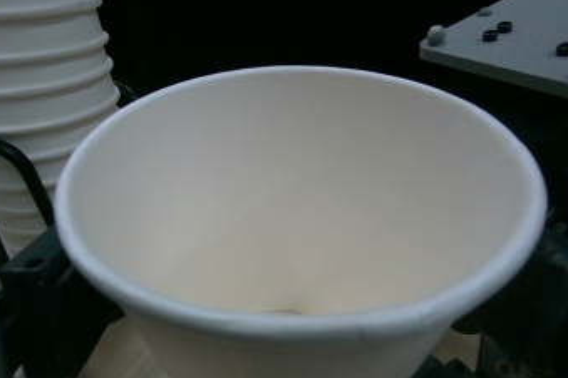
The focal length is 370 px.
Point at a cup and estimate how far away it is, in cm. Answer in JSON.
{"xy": [302, 206], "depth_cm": 11.0}
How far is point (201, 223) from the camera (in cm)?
10.3
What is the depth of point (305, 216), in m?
0.111
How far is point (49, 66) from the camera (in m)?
0.158
